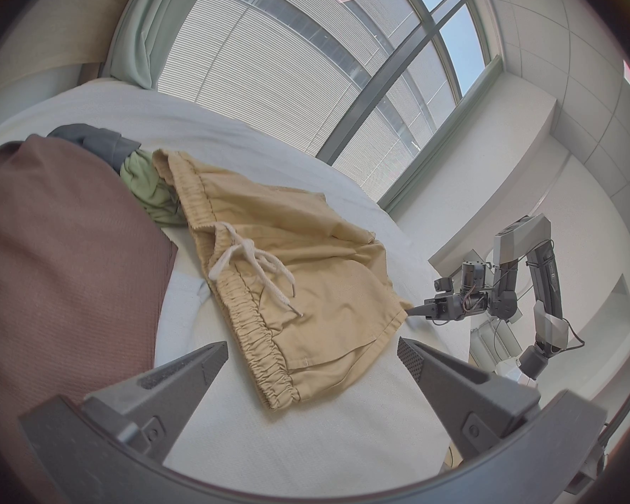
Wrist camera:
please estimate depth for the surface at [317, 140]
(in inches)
53.1 inches

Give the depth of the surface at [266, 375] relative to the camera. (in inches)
5.0 inches

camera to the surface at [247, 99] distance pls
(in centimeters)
86.9 centimeters

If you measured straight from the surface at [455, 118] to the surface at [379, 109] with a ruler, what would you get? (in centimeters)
104.0 centimeters

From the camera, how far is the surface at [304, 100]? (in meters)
1.042 meters

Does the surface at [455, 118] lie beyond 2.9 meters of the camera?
No

